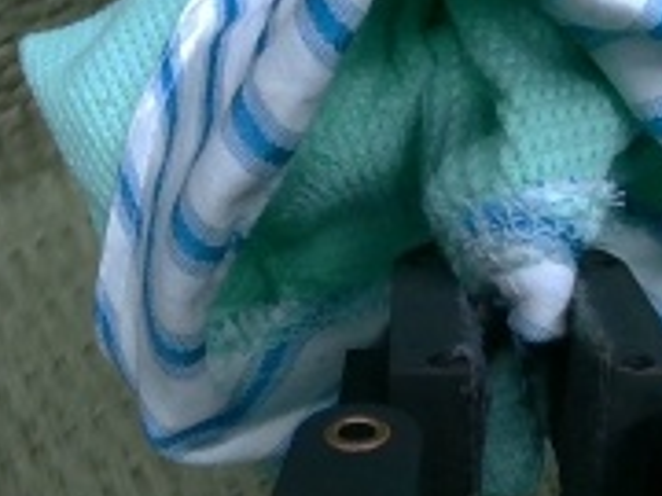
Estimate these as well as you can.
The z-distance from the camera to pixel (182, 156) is 3.7 inches.
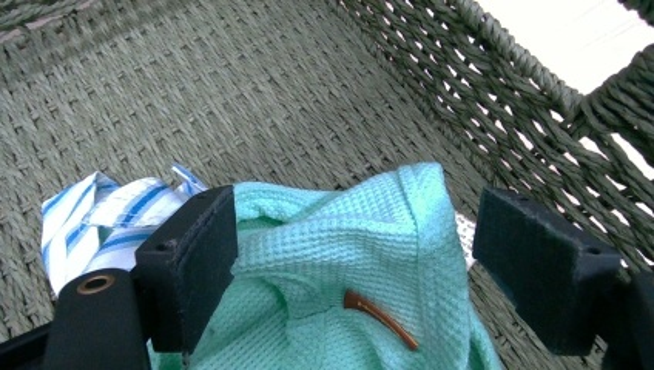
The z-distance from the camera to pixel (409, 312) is 4.7 inches.
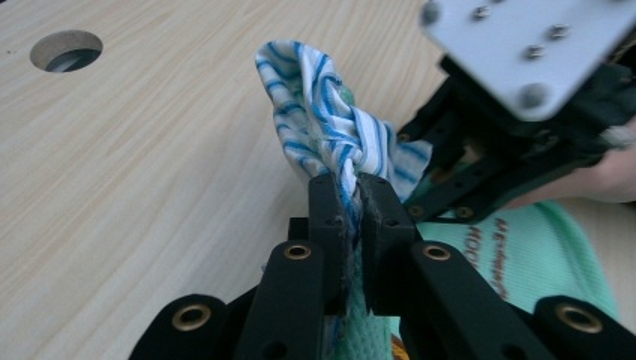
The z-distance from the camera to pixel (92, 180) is 7.8 inches.
